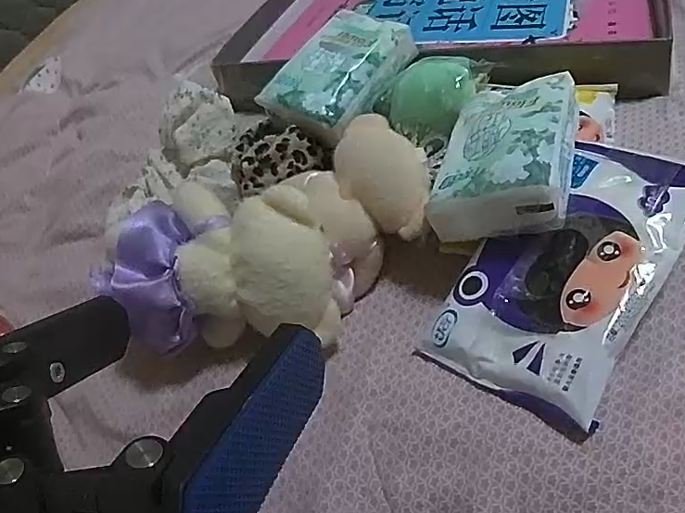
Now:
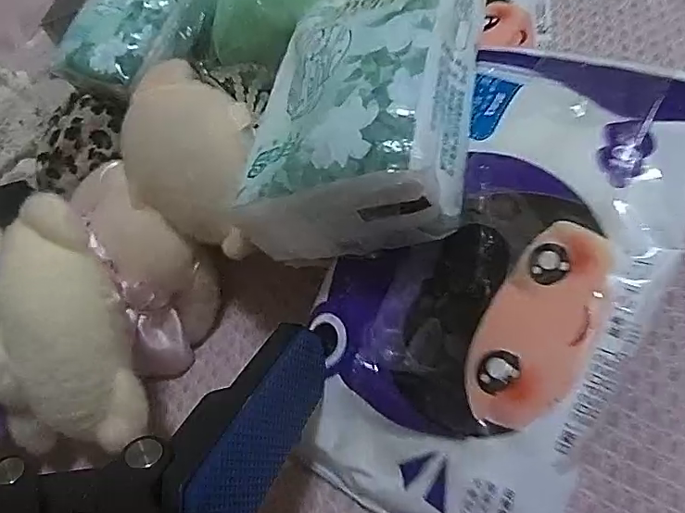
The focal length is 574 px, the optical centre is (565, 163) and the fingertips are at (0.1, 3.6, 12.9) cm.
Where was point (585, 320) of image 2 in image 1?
[627, 276]
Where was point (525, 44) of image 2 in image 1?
[599, 141]
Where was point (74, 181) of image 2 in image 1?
[271, 181]
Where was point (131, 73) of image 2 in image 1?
[336, 117]
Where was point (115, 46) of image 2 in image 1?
[324, 97]
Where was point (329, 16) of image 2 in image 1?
[491, 107]
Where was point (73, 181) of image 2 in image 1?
[273, 180]
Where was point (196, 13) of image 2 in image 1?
[382, 88]
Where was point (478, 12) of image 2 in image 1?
[577, 119]
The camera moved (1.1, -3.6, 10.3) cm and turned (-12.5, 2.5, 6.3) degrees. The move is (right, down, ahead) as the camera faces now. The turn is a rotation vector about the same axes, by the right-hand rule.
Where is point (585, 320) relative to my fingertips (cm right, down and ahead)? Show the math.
In image 1: (627, 276)
Lens distortion: small
With the camera's turn undone = (627, 276) rotated by (12.5, -2.5, -6.3) degrees = (606, 143)
Shift in y = 143 - 320 = -177 px
Pixels from centre = 143 - 163 = -20 px
Depth = (focal length · move down - pixels from centre · move ahead) / shift = (574 · (-3.6) - (-20) · 10.3) / (-177) = (-2066.4 - (-206)) / (-177) = -1860.4 / (-177) = 10.5 cm
Right of the camera = (x - centre x) · depth / focal length = (585 - 565) · 10.5 / 574 = 0.4 cm
Down from the camera = (y - centre y) · depth / focal length = (320 - 163) · 10.5 / 574 = 2.9 cm
From the fingertips = (right, down, depth) - fingertips = (0.4, 2.9, 10.5) - (0.1, 3.6, 12.9) = (0.3, -0.7, -2.4) cm
Is that point where the fingertips would close? maybe
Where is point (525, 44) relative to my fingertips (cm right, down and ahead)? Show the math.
In image 1: (599, 141)
Lens distortion: small
With the camera's turn undone = (599, 141) rotated by (12.5, -2.5, -6.3) degrees = (565, 10)
Shift in x = 565 - 525 = 40 px
Pixels from centre = 565 - 565 = 0 px
Depth = (focal length · move right - pixels from centre · move ahead) / shift = (574 · 1.1 - 0 · 10.3) / 40 = (631.4 - 0) / 40 = 631.4 / 40 = 15.8 cm
Right of the camera = (x - centre x) · depth / focal length = (525 - 565) · 15.8 / 574 = -1.1 cm
Down from the camera = (y - centre y) · depth / focal length = (44 - 163) · 15.8 / 574 = -3.3 cm
From the fingertips = (right, down, depth) - fingertips = (-1.1, -3.3, 15.8) - (0.1, 3.6, 12.9) = (-1.2, -6.9, 2.9) cm
Is that point where the fingertips would close? no
